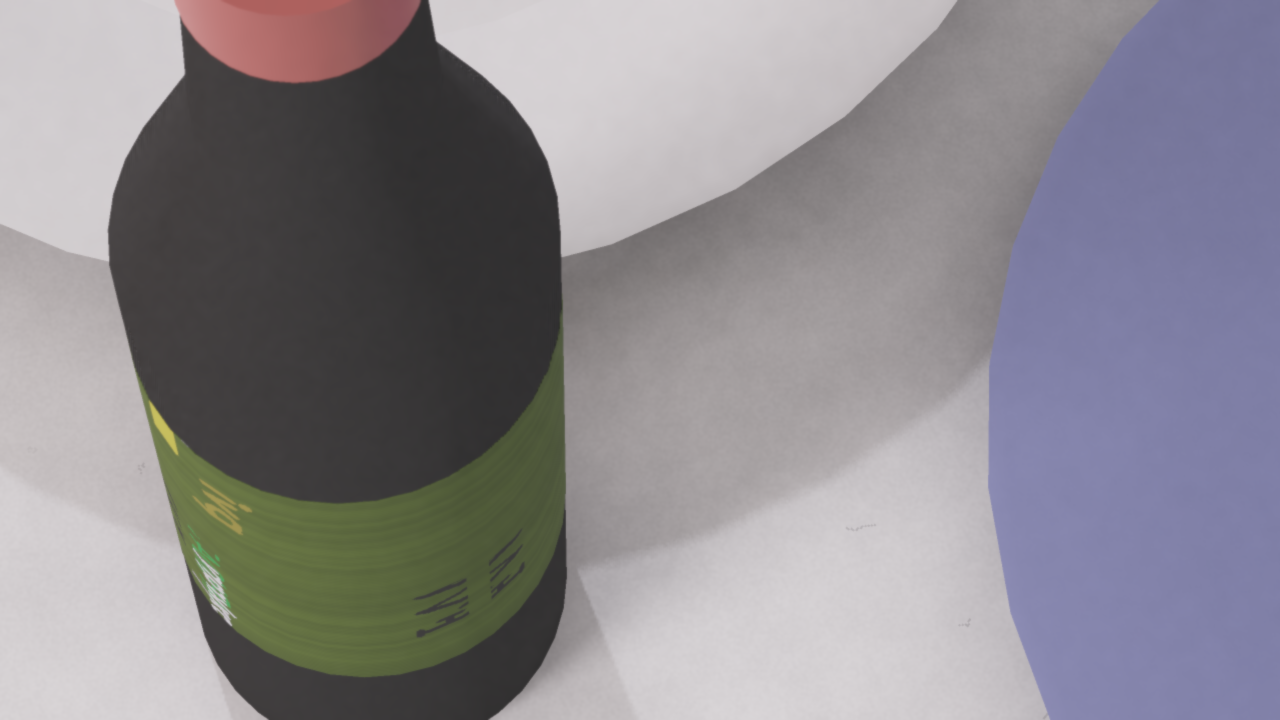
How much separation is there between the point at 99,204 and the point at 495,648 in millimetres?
103

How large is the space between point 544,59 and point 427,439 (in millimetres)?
170

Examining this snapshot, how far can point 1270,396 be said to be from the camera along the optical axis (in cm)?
71.4

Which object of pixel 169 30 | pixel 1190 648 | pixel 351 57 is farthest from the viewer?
pixel 169 30

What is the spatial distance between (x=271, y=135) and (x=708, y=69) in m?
0.216

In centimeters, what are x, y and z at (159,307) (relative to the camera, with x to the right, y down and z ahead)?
(-6.2, -0.7, 56.4)

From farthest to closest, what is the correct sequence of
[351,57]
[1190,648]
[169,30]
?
1. [169,30]
2. [1190,648]
3. [351,57]

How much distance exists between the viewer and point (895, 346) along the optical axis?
0.723 m

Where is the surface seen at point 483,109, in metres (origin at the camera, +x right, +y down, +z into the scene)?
(-0.020, -0.032, 0.559)

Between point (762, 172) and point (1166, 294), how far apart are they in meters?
0.072

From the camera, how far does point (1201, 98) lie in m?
0.725

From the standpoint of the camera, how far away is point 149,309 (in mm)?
567

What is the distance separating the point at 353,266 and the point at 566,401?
0.177 metres

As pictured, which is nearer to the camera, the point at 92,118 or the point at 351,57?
the point at 351,57

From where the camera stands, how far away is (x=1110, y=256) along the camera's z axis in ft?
2.340

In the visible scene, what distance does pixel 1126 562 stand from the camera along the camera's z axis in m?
0.695

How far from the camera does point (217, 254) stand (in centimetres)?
54.7

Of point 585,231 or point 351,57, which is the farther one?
point 585,231

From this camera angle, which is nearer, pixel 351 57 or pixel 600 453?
pixel 351 57

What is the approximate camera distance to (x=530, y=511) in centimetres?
63.2

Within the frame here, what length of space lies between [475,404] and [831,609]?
0.479 ft

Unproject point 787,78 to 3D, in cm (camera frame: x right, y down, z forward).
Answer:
(2.4, -4.6, 71.9)

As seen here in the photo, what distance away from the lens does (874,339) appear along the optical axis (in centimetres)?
72.3
